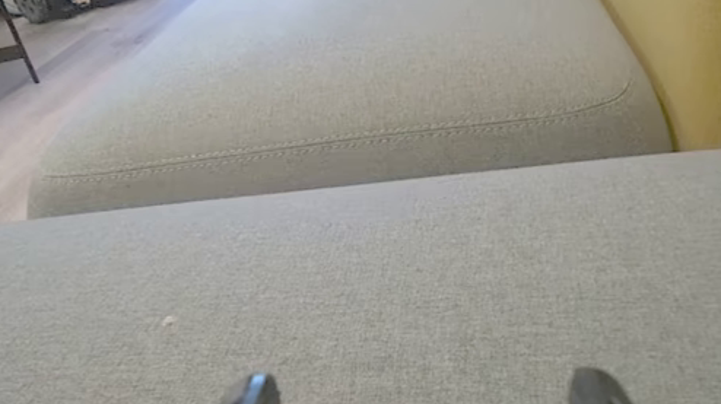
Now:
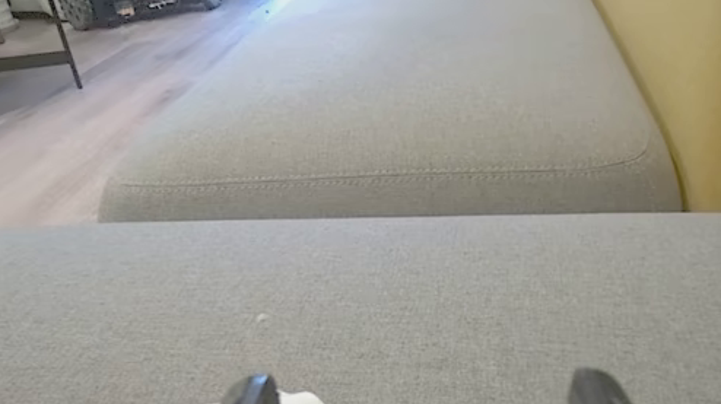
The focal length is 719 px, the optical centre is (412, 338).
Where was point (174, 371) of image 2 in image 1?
[56, 398]
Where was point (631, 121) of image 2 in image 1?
[608, 57]
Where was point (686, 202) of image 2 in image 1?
[676, 141]
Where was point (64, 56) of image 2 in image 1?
[17, 50]
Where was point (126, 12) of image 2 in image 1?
[81, 0]
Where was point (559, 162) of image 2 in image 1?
[530, 109]
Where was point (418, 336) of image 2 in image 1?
[356, 329]
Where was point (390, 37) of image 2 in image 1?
out of view
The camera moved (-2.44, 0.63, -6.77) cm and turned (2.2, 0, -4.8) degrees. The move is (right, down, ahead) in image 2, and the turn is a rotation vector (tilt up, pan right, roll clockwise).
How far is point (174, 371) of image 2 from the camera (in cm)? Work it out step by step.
Match in image 1: (56, 398)
Lens distortion: small
With the camera's turn undone = (56, 398) rotated by (-2.2, 0, 4.8) degrees = (50, 396)
Disparity in x = 50 - 174 = -124 px
Pixels from centre = 50 - 412 = -362 px
Depth = (focal length × move right - pixels from centre × move ahead) / disparity = (719 × (-2.44) - (-362) × (-6.77)) / (-124) = (-1754.36 - 2450.74) / (-124) = -4205.1 / (-124) = 33.9 cm
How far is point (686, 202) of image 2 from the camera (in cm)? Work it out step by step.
Match in image 1: (676, 141)
Lens distortion: small
With the camera's turn undone = (676, 141) rotated by (-2.2, 0, 4.8) degrees = (688, 193)
Disparity in y = 193 - 202 = -9 px, too small to triangulate
Estimated depth ≈ 66.6 cm
